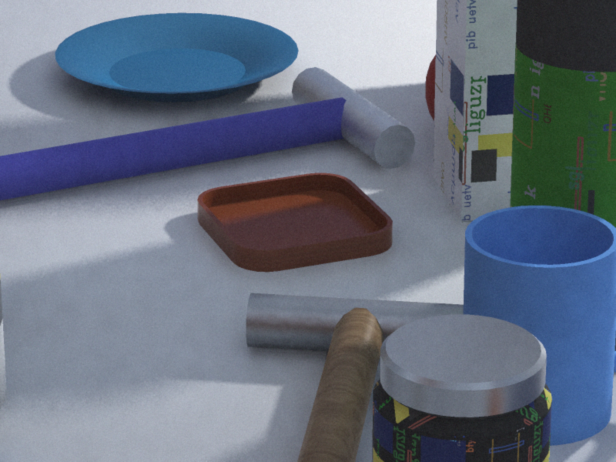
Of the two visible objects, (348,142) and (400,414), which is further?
(348,142)

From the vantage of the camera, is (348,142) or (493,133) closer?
(493,133)

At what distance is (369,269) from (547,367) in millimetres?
212

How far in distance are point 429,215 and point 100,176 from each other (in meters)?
0.188

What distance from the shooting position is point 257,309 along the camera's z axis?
1190 mm

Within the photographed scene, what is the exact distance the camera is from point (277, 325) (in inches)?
46.78

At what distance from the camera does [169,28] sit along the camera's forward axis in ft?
5.293

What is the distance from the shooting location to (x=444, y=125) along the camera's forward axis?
136.7 cm

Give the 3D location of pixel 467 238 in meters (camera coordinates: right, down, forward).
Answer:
(0.072, 0.003, 1.106)

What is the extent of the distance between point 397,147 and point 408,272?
0.148 m

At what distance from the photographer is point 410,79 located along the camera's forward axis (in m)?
1.558

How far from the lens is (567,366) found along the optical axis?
1.097m

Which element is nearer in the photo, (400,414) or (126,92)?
(400,414)

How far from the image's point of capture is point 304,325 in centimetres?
118.6

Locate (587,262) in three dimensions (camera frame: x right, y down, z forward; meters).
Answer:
(0.123, 0.014, 1.081)

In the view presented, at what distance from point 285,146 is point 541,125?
1.021 feet

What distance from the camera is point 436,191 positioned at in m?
1.388
